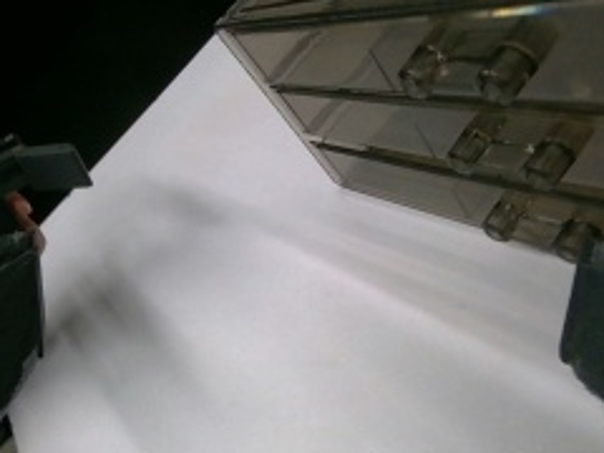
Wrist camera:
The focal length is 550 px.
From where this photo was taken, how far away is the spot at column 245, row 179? Close to 33.8cm.
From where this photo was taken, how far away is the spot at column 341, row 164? Close to 25.9cm.
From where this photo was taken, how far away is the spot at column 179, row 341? Close to 28.2cm.
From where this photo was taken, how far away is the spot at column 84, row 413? Close to 29.0cm.
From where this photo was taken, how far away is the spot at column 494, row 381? Close to 18.2cm.
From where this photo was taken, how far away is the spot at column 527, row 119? Close to 15.1cm.
